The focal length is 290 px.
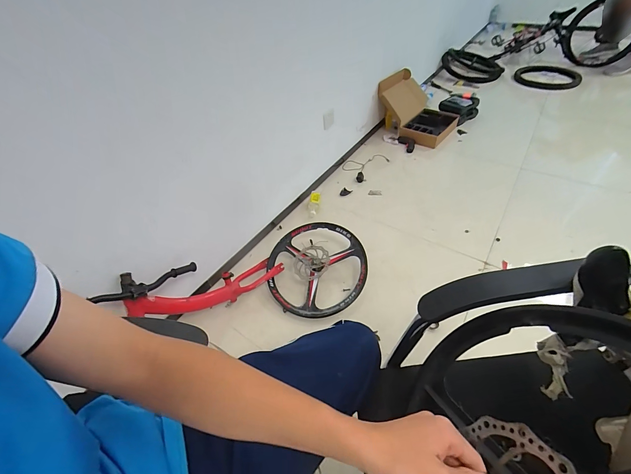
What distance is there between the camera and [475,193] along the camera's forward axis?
1527 millimetres

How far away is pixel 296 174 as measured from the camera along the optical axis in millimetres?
1636

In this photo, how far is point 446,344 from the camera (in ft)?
1.463

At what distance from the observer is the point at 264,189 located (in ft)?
4.608

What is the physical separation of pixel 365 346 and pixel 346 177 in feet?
4.242

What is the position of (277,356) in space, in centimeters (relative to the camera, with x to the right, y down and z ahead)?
(-6.2, 19.5, 46.5)

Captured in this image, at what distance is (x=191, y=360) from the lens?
0.290 meters

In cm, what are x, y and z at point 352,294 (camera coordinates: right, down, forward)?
(14.3, 22.0, 109.5)

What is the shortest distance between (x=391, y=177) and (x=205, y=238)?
1.155 m

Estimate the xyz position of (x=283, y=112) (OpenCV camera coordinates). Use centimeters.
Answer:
(-13.1, -51.5, 118.1)

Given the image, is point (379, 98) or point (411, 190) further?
point (379, 98)

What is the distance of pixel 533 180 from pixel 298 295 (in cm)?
148.4

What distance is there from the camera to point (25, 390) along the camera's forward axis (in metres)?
0.201

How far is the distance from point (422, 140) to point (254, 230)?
4.095 feet

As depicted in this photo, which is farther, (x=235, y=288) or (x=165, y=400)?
(x=235, y=288)

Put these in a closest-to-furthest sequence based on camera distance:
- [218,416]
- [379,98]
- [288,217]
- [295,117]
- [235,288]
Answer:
[218,416] → [235,288] → [295,117] → [288,217] → [379,98]

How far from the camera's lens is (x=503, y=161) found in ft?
5.409

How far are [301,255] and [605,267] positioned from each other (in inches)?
37.01

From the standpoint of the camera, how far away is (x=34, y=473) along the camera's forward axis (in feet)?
0.644

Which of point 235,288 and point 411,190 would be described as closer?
point 235,288

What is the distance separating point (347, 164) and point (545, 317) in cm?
155.8

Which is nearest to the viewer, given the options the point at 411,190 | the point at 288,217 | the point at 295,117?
the point at 295,117

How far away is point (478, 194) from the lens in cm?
151.1
